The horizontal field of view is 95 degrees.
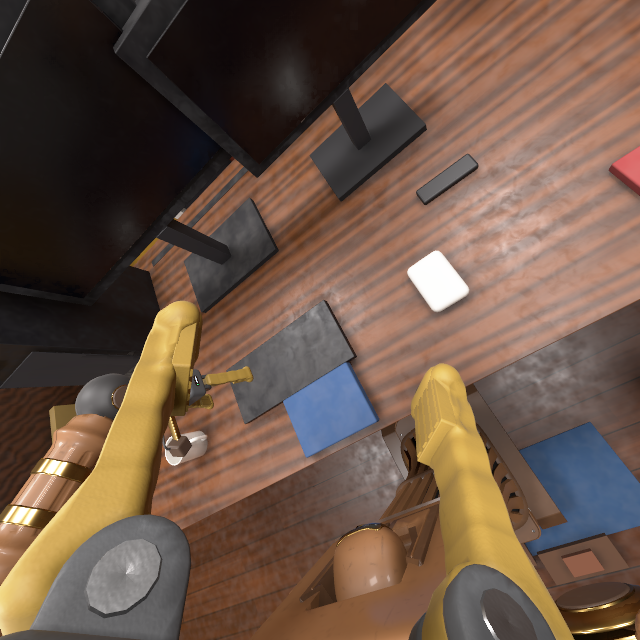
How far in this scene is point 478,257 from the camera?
2.147ft

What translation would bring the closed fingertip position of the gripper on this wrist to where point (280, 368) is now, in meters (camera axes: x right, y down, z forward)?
(-0.110, 0.120, 0.696)

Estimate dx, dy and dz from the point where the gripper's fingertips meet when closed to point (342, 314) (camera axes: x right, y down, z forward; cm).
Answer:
(6.3, -3.3, 65.5)

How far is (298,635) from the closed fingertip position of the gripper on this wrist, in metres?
0.387

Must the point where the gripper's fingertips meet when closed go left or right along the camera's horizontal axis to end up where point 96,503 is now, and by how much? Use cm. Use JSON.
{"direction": "left", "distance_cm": 3.8}

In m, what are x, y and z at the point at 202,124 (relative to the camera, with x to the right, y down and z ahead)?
(-0.237, -0.395, 0.587)

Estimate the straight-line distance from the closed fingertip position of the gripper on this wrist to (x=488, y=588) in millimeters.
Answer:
93

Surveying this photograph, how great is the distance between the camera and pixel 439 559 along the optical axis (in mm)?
336

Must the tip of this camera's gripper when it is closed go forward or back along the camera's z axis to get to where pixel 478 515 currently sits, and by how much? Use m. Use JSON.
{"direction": "back", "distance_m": 0.062}

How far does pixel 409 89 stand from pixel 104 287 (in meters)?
1.035

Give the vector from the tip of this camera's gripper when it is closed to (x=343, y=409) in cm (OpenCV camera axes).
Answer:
(6.1, 20.3, 58.5)

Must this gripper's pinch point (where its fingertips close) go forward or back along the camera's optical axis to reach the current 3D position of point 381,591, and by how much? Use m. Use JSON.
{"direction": "forward", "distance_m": 0.195}

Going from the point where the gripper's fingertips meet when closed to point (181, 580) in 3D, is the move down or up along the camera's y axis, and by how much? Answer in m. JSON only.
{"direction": "down", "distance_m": 0.021}

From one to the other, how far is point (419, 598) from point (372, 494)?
1.309m

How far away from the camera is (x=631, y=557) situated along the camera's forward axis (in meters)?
1.012

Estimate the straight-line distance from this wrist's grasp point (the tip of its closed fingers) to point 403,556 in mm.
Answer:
417

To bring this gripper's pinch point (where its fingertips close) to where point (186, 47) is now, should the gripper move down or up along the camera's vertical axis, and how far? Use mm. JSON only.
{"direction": "up", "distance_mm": 463}

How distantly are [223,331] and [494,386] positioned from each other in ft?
3.785

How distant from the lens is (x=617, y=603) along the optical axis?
0.769 feet

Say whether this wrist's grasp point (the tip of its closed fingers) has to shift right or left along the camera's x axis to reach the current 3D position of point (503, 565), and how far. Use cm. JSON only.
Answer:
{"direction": "right", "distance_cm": 4.2}
